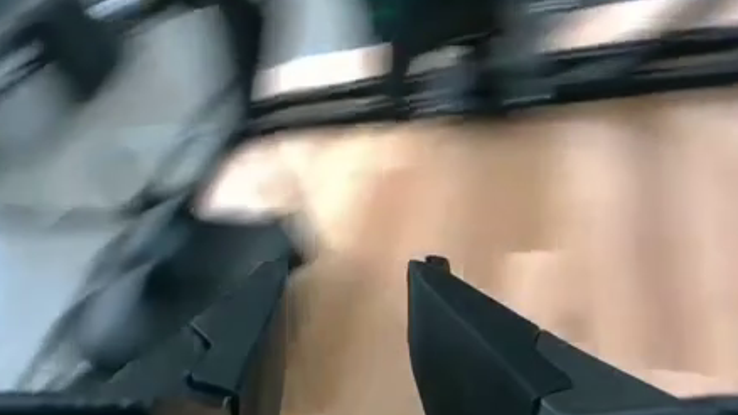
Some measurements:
which farther pixel (81, 370) vs pixel (59, 201) = pixel (59, 201)
camera range to pixel (22, 127) = 327.1 cm
pixel (610, 198) vs pixel (521, 334) nearer = pixel (521, 334)
pixel (531, 410) → pixel (521, 334) length = 1.6 cm
pixel (531, 410) depth from viewpoint = 6.2 cm
sensor-to-pixel (464, 404) distance = 7.9 cm
spatial distance pixel (59, 201) to pixel (22, 127) = 96.1 cm
